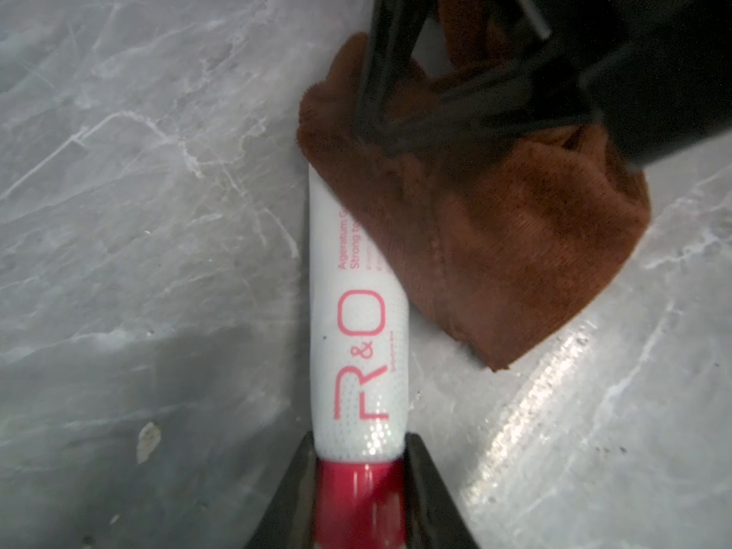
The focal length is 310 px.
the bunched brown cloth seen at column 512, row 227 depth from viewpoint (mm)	106
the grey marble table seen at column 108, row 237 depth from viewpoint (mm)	138
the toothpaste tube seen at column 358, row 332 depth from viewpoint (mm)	96
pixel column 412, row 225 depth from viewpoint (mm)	110
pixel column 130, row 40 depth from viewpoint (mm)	164
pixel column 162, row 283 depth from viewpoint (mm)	131
